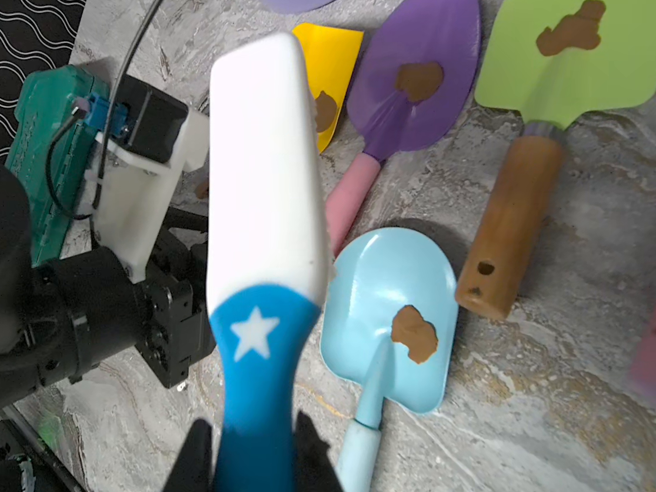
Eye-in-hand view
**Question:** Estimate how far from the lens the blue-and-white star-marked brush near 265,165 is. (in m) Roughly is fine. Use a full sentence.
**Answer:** The blue-and-white star-marked brush near 265,165 sits 0.11 m from the camera.

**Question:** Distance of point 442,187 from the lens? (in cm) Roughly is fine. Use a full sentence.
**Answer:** In camera coordinates, point 442,187 has a depth of 24 cm.

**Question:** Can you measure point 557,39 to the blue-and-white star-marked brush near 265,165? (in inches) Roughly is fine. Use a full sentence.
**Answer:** As the crow flies, point 557,39 to the blue-and-white star-marked brush near 265,165 is 7 in.

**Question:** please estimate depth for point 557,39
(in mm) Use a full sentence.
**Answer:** The z-distance from the camera to point 557,39 is 222 mm.

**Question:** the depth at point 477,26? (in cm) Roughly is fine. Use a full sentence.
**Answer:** Point 477,26 appears at a camera distance of 23 cm.

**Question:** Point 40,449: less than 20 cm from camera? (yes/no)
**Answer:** no

